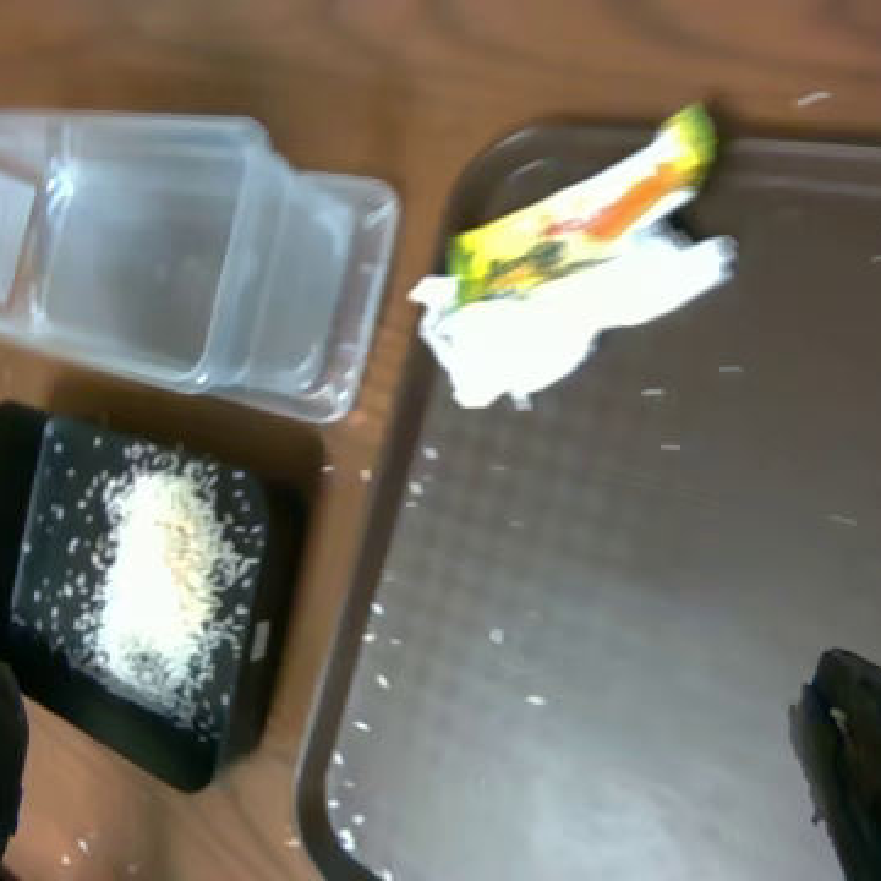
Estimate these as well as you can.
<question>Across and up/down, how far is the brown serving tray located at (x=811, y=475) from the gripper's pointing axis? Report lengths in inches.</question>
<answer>Right by 6.7 inches and down by 3.2 inches</answer>
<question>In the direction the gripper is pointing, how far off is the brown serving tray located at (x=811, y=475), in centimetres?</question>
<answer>~22.2 centimetres</answer>
